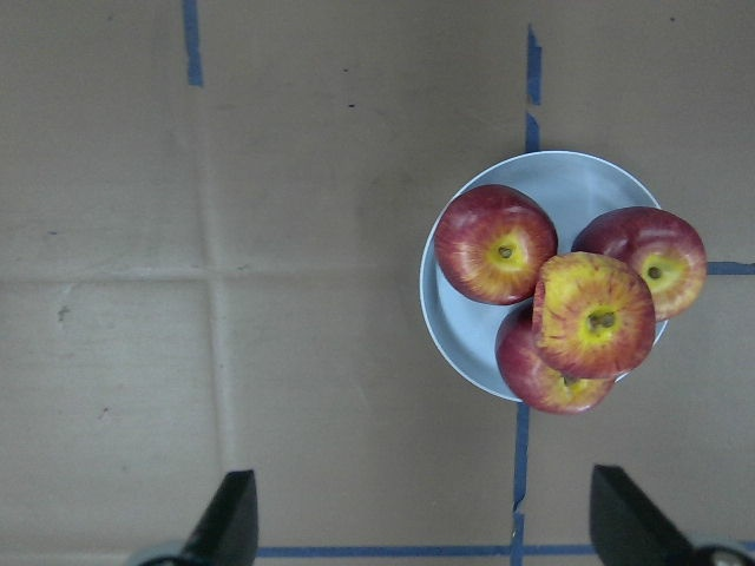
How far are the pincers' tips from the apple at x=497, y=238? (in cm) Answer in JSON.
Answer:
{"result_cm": 20.0}
